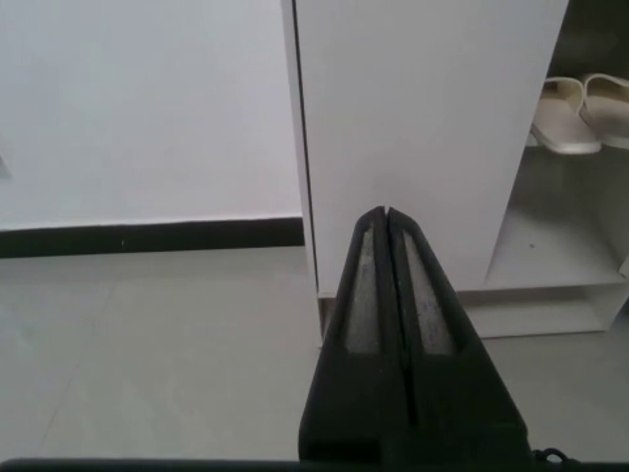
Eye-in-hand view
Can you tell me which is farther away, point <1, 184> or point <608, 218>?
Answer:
point <1, 184>
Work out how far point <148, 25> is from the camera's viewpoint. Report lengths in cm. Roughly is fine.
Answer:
57 centimetres
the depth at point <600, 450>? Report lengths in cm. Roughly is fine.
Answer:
51 centimetres
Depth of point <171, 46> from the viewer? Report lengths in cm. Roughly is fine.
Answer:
59 centimetres
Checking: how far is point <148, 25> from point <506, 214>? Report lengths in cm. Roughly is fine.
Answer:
56 centimetres
